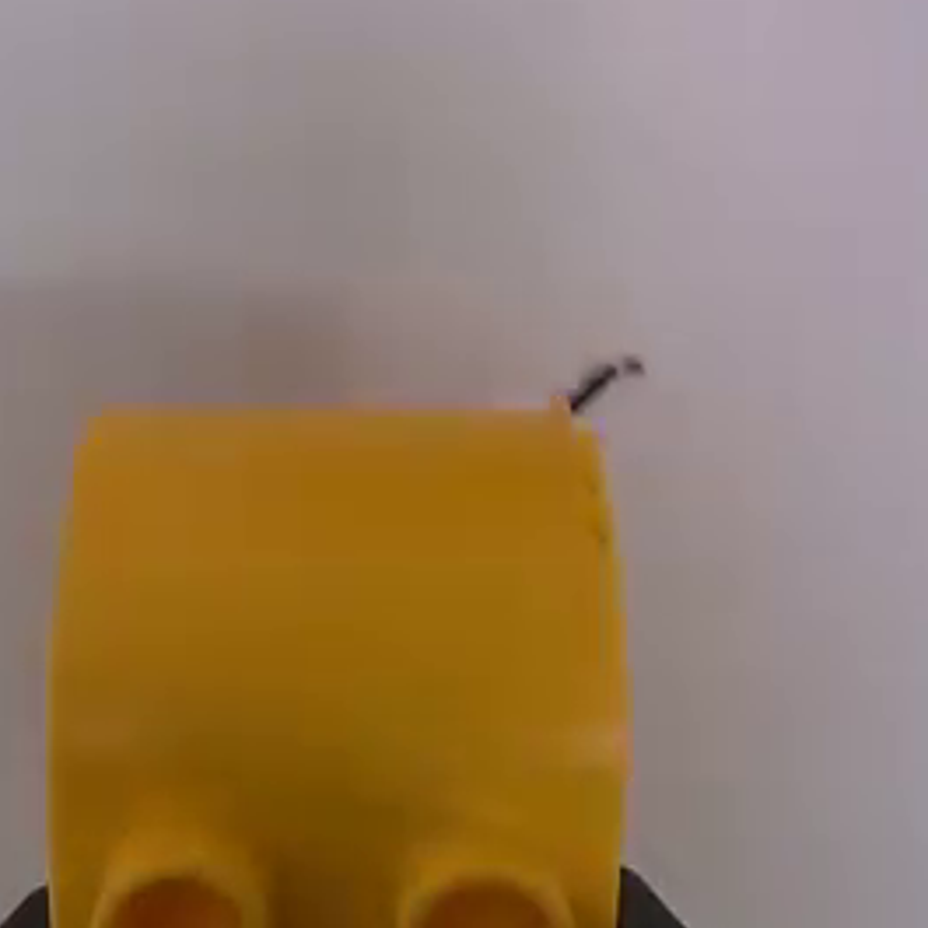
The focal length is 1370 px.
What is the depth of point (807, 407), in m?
0.10
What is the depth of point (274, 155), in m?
0.10
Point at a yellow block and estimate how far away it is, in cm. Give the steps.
Location: (341, 656)
Edges: (54, 847), (618, 847)
Apparent span = 618 - 54 = 564 px
True span ≈ 3.0 cm
Depth = focal length · true span / apparent span = 1370 · 3.0 / 564 = 7.3 cm
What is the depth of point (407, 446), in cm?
8.3
